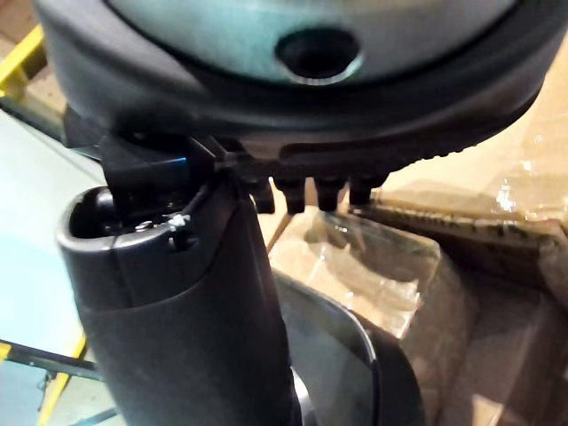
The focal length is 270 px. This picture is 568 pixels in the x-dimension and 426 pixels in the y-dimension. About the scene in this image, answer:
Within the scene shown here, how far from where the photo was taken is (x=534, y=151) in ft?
0.422

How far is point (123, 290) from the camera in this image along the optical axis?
0.048 meters

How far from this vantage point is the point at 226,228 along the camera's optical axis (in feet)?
0.199

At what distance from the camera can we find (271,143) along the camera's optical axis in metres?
0.063

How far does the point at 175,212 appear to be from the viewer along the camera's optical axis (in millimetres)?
56

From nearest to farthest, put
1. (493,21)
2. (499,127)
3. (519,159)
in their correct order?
(493,21) < (499,127) < (519,159)

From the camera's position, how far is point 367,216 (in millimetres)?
174

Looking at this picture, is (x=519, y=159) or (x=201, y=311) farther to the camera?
(x=519, y=159)

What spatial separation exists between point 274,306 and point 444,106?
2.53 inches

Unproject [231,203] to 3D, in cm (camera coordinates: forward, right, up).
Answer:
(6.5, -1.4, 0.3)

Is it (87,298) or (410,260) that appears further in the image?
(410,260)

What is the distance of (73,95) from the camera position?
0.054 m

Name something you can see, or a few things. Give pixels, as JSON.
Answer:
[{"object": "curved shell", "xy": [354, 356]}]

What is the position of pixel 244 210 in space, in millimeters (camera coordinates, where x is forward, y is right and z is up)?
(68, -12, 2)

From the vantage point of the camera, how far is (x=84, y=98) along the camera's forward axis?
53 millimetres

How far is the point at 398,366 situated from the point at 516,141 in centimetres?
12.6

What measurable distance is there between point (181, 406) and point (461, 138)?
91 millimetres

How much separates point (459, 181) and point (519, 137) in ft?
0.111
